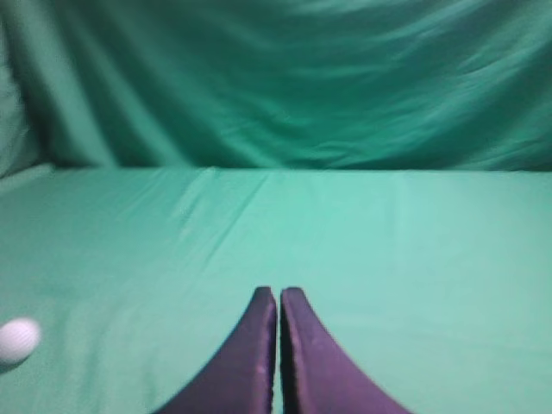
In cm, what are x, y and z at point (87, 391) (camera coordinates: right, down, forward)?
(-17.4, 18.3, 39.1)

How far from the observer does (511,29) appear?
0.577 metres

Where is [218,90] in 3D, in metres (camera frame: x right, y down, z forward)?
(-0.108, -0.183, 0.772)

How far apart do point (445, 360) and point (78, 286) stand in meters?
0.429

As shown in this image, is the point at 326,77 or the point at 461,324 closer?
the point at 461,324

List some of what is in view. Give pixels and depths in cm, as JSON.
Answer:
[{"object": "ball", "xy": [17, 339], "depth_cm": 41.9}]

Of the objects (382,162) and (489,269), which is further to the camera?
(382,162)

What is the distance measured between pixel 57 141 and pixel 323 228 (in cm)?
67.6

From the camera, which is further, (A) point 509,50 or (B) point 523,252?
(A) point 509,50

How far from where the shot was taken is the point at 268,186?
702 mm

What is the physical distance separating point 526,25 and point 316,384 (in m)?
0.646

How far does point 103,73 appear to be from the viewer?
0.838 metres

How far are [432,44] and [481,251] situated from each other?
0.308 m

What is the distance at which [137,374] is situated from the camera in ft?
1.312

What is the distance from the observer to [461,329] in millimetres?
395

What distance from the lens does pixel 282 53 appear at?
0.696 m

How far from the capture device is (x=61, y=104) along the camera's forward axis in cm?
88.2

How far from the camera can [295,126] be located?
751mm
